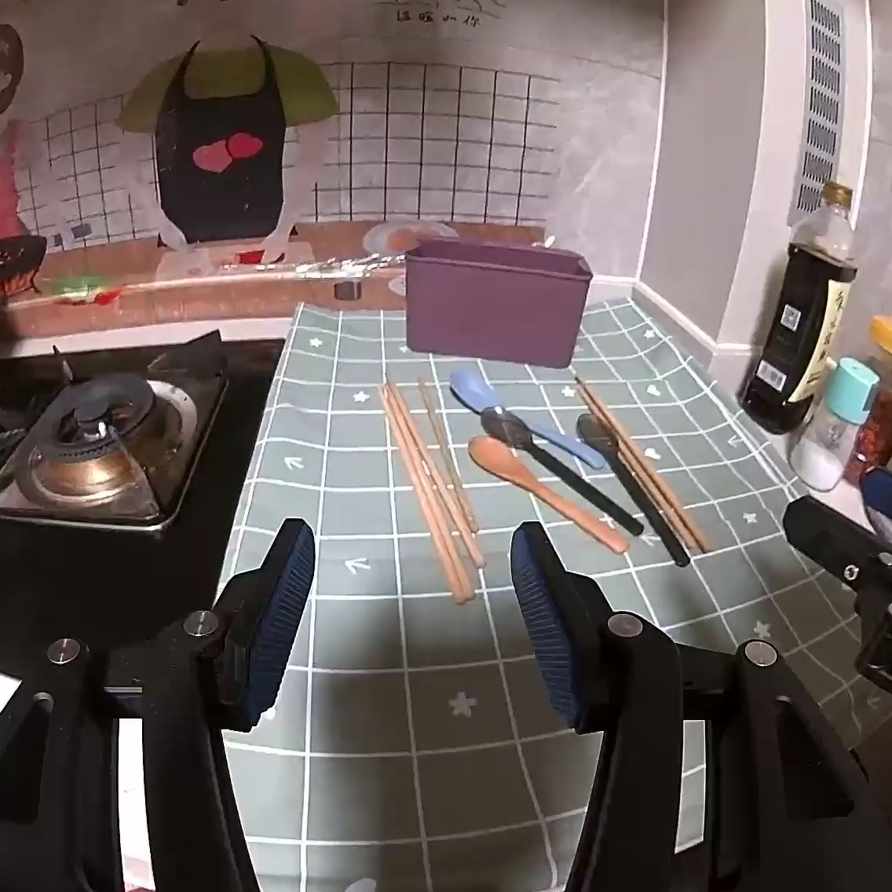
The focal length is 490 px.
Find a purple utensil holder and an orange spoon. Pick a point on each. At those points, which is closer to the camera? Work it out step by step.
Purple utensil holder: pixel (506, 303), depth ≈ 46.4 cm
Orange spoon: pixel (488, 452), depth ≈ 36.6 cm
Compare the depths: 36.6 < 46.4
Answer: orange spoon
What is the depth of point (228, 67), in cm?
42.0
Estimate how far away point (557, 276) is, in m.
0.438
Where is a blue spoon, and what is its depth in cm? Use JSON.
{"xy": [467, 385], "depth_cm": 42.8}
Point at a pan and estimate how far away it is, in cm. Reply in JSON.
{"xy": [5, 264], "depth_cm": 49.7}
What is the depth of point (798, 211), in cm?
35.8
